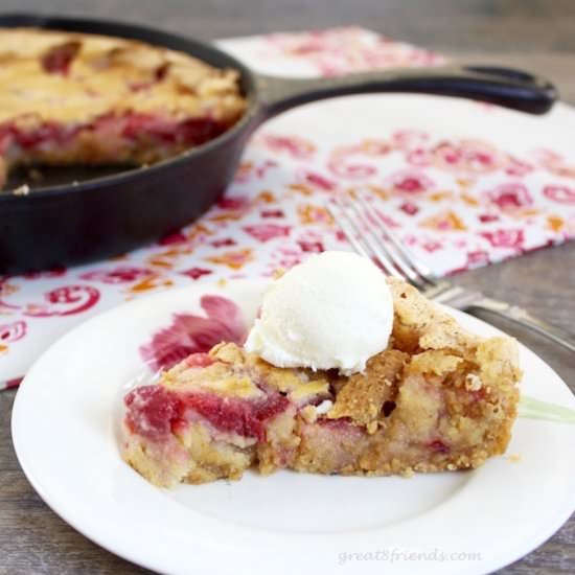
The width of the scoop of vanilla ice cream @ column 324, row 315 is 43 millimetres.
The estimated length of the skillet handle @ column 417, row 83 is 120 millimetres.
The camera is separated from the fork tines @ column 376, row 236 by 552 millimetres.
